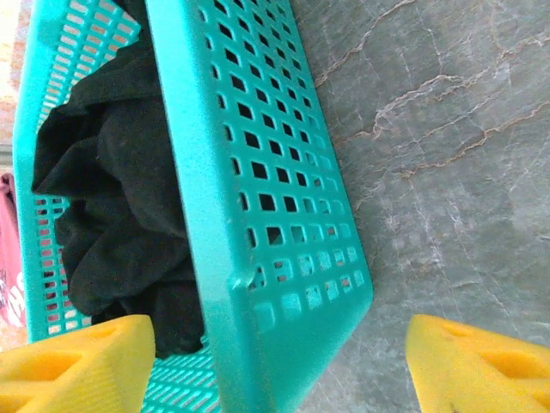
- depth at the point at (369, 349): 164 mm.
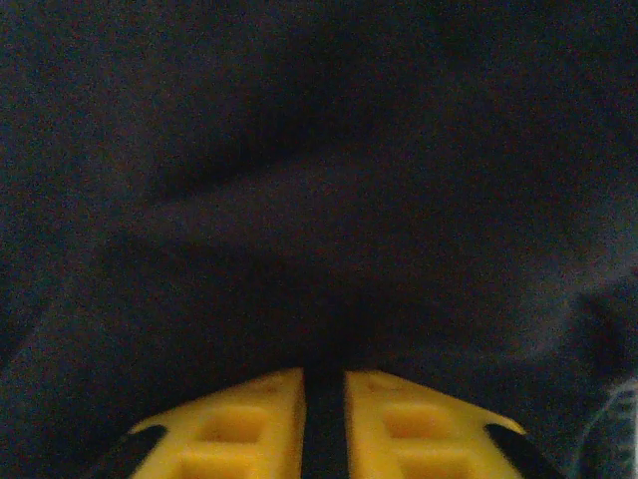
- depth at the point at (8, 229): 82 mm.
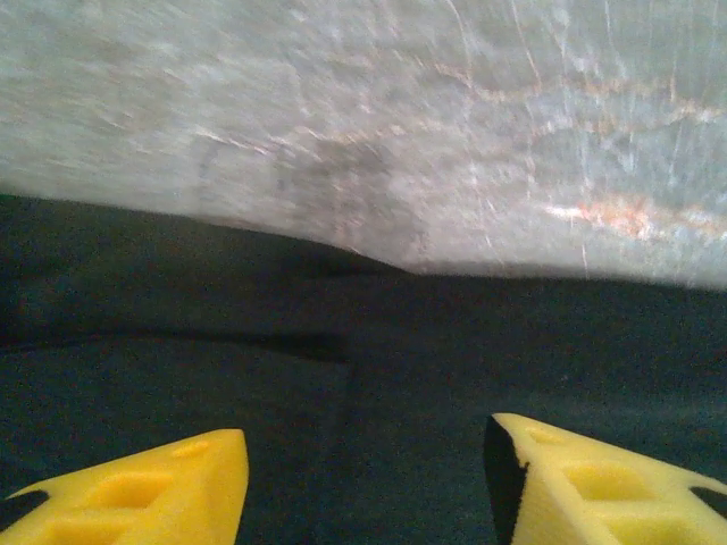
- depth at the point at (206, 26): 109 mm.
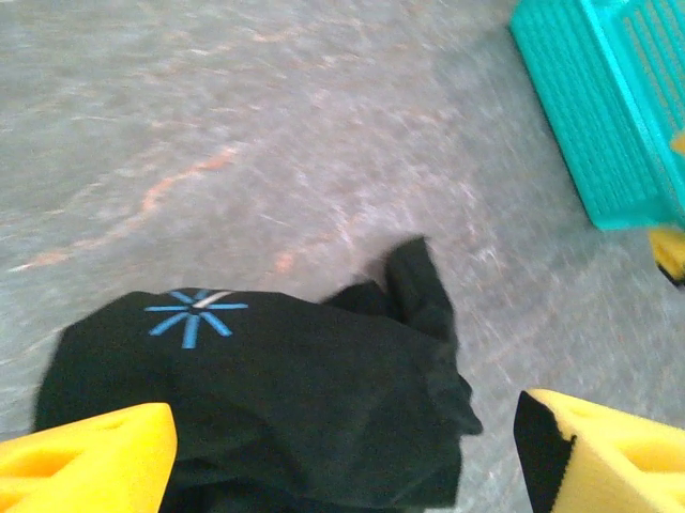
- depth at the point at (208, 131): 348 mm.
